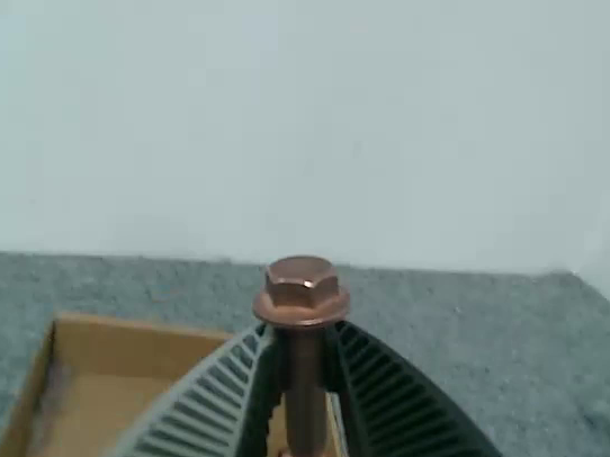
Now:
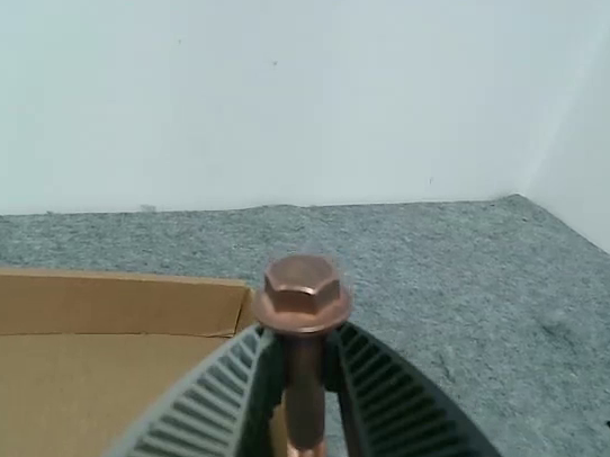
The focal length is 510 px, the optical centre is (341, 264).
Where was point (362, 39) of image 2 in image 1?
[436, 125]
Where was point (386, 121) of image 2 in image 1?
[449, 196]
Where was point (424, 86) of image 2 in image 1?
[489, 167]
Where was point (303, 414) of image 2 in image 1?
on the gripper
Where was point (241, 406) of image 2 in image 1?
on the gripper
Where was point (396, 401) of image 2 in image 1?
on the gripper
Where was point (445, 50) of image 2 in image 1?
[512, 137]
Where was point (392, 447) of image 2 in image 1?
on the gripper
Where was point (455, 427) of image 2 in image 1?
on the gripper
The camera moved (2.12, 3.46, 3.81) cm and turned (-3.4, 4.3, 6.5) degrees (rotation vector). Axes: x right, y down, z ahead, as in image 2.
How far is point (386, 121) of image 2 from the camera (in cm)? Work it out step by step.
Match in image 1: (449, 196)
Lens distortion: small
With the camera's turn undone = (449, 196) rotated by (3.4, -4.3, -6.5) degrees = (400, 156)
Shift in y = 156 - 121 = 35 px
Pixels from centre = 156 - 264 = -108 px
Depth = (focal length · move down - pixels from centre · move ahead) / shift = (510 · 3.46 - (-108) · 3.81) / 35 = (1764.6 - (-411.48)) / 35 = 2176.08 / 35 = 62.2 cm
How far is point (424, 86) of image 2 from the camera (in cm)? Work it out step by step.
Match in image 1: (489, 167)
Lens distortion: small
With the camera's turn undone = (489, 167) rotated by (3.4, -4.3, -6.5) degrees = (437, 123)
Shift in y = 123 - 86 = 37 px
Pixels from centre = 123 - 264 = -141 px
Depth = (focal length · move down - pixels from centre · move ahead) / shift = (510 · 3.46 - (-141) · 3.81) / 37 = (1764.6 - (-537.21)) / 37 = 2301.81 / 37 = 62.2 cm
